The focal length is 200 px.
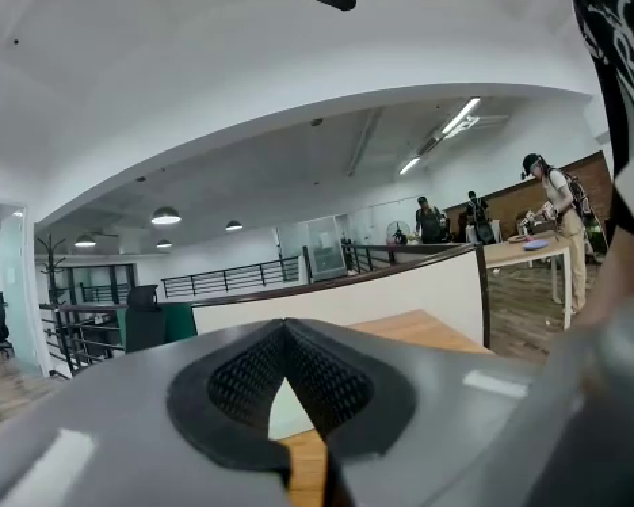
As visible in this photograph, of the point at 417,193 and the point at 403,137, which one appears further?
the point at 417,193

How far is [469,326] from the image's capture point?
1177 millimetres

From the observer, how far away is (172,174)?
3186 millimetres

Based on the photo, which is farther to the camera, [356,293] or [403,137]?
[403,137]

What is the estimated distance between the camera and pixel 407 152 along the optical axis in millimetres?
4559

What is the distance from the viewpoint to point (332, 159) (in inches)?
170.57

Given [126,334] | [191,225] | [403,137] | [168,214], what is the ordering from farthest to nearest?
[191,225] → [403,137] → [168,214] → [126,334]

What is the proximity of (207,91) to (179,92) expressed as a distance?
29.6 centimetres

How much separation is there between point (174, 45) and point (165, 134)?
3.738 feet

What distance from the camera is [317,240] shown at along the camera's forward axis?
18.481 ft

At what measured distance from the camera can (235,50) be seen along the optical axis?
1.088m

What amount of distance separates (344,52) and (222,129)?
1.099 meters

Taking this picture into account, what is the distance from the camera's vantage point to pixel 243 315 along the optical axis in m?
1.161

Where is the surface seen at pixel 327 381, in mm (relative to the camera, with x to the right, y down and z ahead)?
(5, 55, 83)

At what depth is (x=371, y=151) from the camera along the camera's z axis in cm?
426.7

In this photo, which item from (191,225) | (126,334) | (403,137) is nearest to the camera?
(126,334)

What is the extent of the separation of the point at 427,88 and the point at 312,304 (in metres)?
1.723

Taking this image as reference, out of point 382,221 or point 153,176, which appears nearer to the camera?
point 153,176

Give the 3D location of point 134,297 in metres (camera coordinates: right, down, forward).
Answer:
(-1.232, 0.352, 1.092)

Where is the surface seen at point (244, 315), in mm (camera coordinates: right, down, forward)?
(-421, 376, 1160)

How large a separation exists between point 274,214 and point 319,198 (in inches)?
50.00

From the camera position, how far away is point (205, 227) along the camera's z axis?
16.730 feet

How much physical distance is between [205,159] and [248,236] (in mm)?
2660
